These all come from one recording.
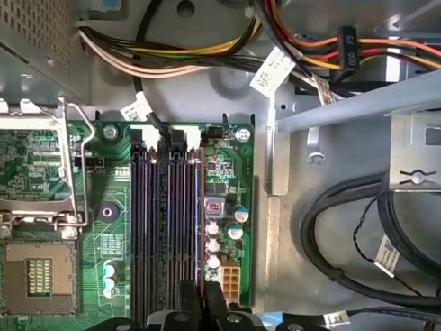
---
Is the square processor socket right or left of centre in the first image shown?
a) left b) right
a
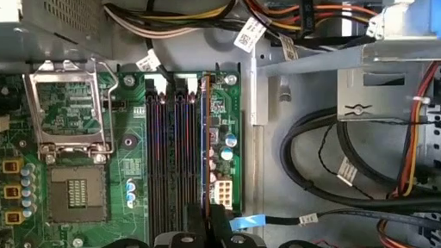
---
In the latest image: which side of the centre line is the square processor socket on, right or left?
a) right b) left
b
